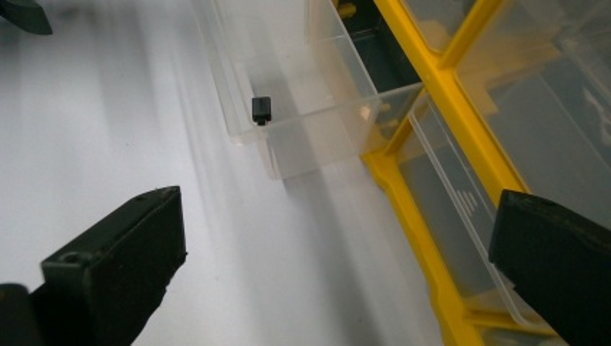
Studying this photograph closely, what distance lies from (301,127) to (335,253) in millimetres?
112

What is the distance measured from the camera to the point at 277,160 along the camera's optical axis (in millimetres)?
197

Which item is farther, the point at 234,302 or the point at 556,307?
the point at 234,302

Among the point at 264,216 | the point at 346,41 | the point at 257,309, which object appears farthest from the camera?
the point at 264,216

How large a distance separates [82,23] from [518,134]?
37.8 centimetres

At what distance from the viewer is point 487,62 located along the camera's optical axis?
0.13 m

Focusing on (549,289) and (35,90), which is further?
(35,90)

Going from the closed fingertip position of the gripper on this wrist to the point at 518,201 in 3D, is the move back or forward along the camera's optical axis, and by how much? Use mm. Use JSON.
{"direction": "back", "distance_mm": 33}

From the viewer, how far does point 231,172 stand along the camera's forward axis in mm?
255

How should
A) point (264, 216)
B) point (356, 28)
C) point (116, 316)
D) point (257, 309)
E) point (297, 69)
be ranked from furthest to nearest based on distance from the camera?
point (297, 69), point (356, 28), point (264, 216), point (257, 309), point (116, 316)

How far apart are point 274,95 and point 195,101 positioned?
0.231 feet

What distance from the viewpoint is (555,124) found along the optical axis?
0.11 meters

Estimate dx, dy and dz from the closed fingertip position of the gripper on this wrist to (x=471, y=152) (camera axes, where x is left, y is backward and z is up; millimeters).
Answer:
(-65, -26, 16)

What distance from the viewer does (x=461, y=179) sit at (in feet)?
0.49

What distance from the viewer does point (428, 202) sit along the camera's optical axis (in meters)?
0.21

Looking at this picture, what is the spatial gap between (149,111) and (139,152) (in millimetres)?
39

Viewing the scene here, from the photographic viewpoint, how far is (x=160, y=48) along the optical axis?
0.30m

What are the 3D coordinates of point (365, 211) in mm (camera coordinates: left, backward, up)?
(-47, -246, -30)

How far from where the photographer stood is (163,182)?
0.818 feet

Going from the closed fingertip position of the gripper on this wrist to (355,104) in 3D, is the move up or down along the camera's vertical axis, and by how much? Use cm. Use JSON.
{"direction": "up", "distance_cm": 4.1}

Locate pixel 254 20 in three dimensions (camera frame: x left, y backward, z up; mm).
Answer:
(51, -316, 154)

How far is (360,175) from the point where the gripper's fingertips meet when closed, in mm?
150

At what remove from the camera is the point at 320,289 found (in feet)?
0.73

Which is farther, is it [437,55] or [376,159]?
[376,159]

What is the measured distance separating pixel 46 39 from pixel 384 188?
342 mm

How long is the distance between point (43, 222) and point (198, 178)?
0.383 ft

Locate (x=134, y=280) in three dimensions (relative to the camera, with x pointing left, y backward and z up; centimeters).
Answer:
(3.6, -6.6, -2.3)
